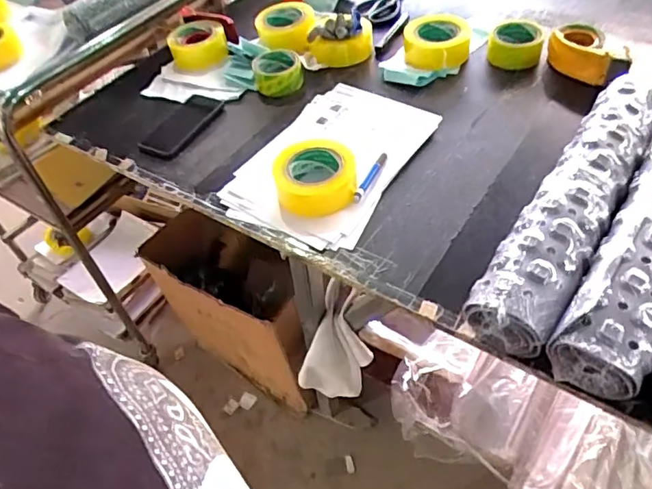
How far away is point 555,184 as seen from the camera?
2.184 ft

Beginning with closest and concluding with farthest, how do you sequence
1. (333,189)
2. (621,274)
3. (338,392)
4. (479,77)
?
(621,274) < (333,189) < (479,77) < (338,392)

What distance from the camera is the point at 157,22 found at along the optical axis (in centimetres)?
108.5

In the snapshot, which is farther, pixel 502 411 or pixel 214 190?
pixel 502 411

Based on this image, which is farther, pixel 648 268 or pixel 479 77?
pixel 479 77

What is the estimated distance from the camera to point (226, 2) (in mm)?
1278

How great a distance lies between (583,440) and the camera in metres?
0.934

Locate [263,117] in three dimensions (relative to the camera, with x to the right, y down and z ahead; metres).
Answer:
(-0.110, -0.224, 0.946)

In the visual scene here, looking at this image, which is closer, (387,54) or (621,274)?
(621,274)

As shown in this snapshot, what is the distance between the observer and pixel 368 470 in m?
1.322

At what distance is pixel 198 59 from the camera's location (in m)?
1.037

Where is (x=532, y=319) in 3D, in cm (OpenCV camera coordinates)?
(21.9, 8.0, 56.3)

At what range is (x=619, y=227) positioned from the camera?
2.031ft

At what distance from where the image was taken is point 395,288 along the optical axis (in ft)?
2.237

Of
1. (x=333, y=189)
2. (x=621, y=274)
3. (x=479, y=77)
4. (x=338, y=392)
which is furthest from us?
(x=338, y=392)

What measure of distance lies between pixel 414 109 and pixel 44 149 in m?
0.856

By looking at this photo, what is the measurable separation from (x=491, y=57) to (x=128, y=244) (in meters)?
1.082

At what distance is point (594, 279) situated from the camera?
22.41 inches

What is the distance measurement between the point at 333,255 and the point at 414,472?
2.589ft

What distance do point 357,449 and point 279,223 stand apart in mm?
813

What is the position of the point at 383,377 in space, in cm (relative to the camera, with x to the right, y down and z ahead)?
(12.5, 28.5, 115.0)

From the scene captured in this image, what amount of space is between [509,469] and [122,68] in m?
1.085

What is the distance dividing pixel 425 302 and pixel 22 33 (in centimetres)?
105.0
